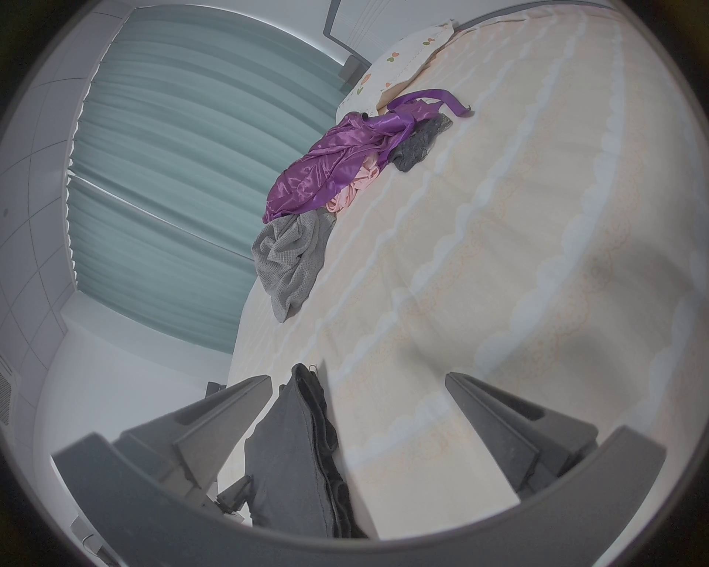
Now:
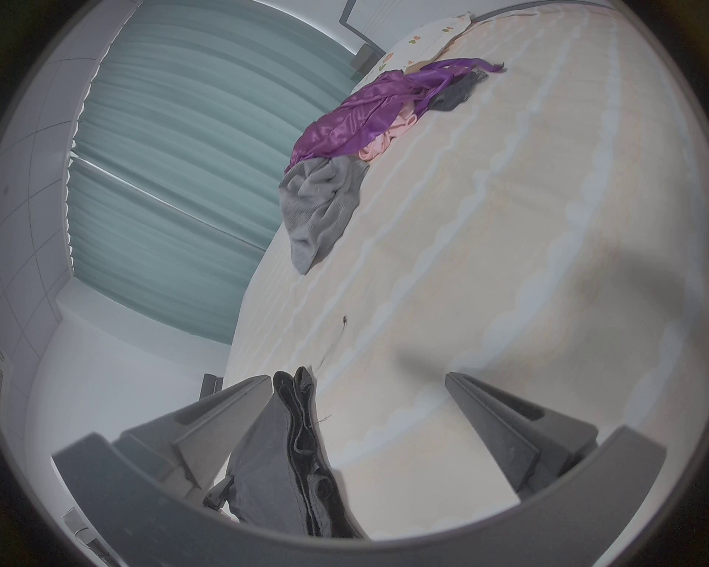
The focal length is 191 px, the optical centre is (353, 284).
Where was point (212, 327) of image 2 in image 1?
[213, 337]
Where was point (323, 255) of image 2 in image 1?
[294, 311]
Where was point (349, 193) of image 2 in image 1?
[314, 253]
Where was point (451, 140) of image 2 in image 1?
[395, 223]
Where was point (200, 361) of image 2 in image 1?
[204, 370]
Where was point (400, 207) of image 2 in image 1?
[345, 294]
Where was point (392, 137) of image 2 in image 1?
[357, 190]
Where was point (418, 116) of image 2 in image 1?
[380, 169]
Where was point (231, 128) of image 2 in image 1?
[222, 147]
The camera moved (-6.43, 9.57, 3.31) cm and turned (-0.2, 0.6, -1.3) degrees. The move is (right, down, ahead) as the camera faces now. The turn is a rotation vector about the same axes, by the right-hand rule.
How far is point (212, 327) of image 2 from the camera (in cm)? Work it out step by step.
Match in image 1: (213, 337)
Lens distortion: too large to triangulate
Estimated depth ≈ 204.0 cm
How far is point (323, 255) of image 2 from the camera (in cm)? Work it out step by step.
Match in image 1: (294, 311)
Lens distortion: small
Without the rotation = (294, 311) rotated by (0.2, -0.6, 1.3) degrees = (291, 309)
Shift in y = 309 - 255 = 54 px
Pixels from centre = 309 - 284 = 25 px
Depth = (focal length × move down - pixels from centre × move ahead) / shift = (191 × 9.57 - 25 × 3.31) / 54 = (1827.87 - 82.75) / 54 = 1745.12 / 54 = 32.3 cm
